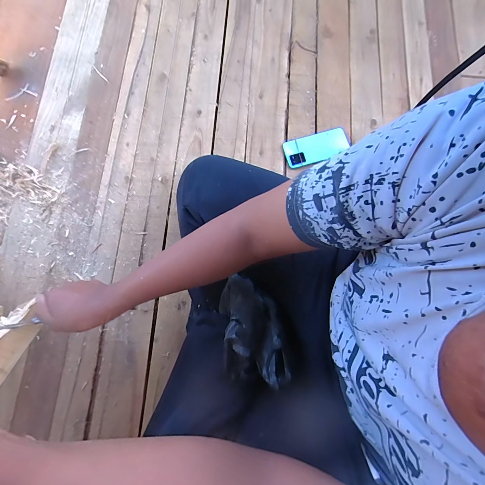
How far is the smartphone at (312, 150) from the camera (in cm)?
69.5
